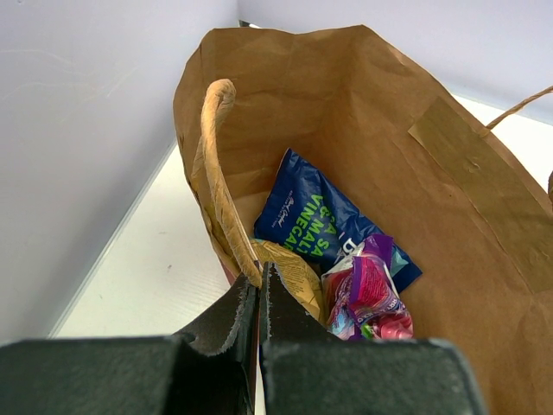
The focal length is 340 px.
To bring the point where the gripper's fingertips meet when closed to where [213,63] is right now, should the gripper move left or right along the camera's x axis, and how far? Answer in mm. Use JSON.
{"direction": "left", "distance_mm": 41}

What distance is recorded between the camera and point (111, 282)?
16.22 inches

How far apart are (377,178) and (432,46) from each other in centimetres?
39.5

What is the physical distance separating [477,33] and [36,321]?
73.6 centimetres

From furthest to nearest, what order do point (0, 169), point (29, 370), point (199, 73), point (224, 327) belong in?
point (0, 169)
point (199, 73)
point (224, 327)
point (29, 370)

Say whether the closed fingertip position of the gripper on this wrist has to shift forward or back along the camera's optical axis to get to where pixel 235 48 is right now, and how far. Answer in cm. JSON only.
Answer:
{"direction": "forward", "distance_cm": 9.8}

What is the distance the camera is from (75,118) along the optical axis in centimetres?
35.2

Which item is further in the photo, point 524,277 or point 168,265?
point 168,265

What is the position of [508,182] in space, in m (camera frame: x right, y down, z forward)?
(0.153, -0.019, 0.226)

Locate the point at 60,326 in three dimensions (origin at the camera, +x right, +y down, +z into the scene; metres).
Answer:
(-0.257, 0.135, 0.386)

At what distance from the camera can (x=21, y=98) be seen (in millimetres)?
286

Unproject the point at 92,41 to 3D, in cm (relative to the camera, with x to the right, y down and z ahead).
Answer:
(-19.2, -17.1, 33.8)

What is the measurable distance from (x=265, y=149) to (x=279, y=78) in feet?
0.34

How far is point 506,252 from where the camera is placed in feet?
0.80

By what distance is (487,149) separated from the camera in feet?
0.75

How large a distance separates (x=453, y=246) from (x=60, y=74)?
0.39 metres

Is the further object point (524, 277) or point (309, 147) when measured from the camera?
point (309, 147)

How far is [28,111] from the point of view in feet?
0.98

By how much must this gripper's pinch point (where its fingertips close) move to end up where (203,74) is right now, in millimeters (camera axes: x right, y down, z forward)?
(-47, -120, 89)

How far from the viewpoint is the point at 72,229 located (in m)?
0.40

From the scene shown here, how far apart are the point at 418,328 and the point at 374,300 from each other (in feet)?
0.37

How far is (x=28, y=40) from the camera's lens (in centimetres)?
27.5

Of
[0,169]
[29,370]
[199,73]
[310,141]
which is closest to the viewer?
[29,370]

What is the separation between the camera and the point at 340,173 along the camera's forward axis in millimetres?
366

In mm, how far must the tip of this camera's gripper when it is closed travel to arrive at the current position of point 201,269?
299

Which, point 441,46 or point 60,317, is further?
point 441,46

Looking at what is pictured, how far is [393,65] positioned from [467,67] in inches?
17.24
